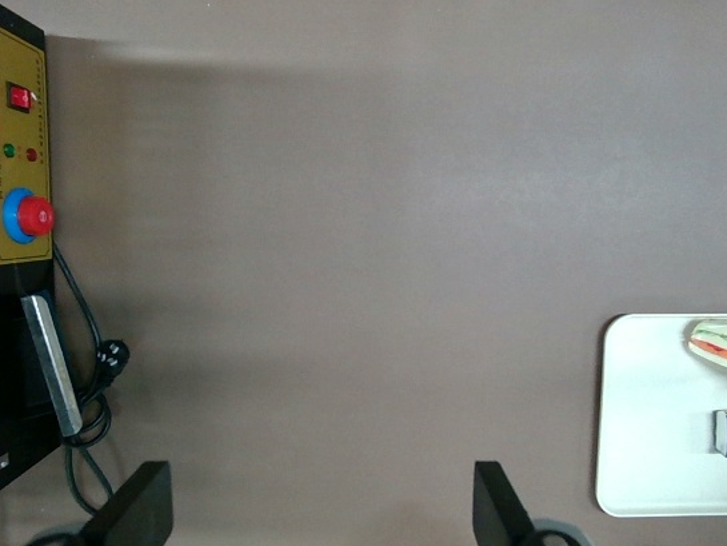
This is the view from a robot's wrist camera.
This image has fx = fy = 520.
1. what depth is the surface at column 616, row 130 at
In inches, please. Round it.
Depth: 23in.
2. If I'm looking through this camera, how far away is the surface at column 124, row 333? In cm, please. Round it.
Maybe 59cm.
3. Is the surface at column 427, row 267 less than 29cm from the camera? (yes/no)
no
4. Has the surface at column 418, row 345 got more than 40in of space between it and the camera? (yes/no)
no
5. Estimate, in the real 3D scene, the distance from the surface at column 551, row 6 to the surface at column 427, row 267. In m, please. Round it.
Just about 0.32m.
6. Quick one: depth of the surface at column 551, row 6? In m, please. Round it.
I'd say 0.57m.
